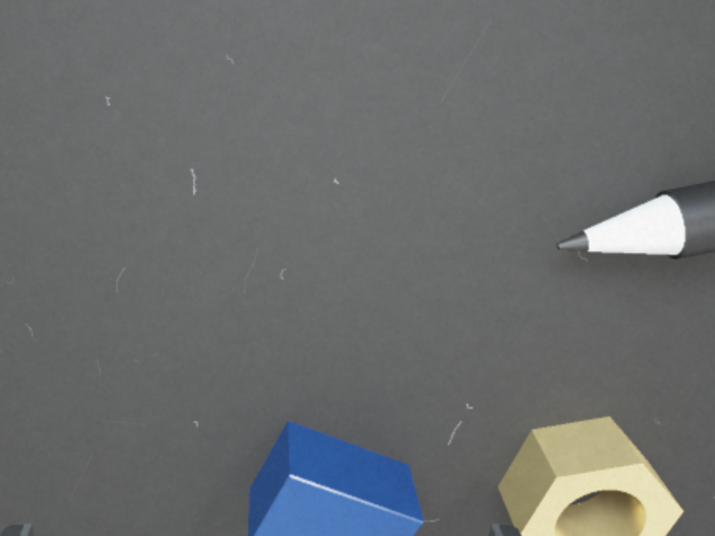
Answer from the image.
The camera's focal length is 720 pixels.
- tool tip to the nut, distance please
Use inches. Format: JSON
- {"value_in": 4.2}
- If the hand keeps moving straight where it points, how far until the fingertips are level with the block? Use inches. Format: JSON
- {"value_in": 0.7}
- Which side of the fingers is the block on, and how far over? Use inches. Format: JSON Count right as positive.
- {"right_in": 0.7}
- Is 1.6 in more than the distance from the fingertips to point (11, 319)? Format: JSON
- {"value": false}
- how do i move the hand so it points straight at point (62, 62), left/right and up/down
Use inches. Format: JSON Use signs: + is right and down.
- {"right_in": -1.7, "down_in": -4.0}
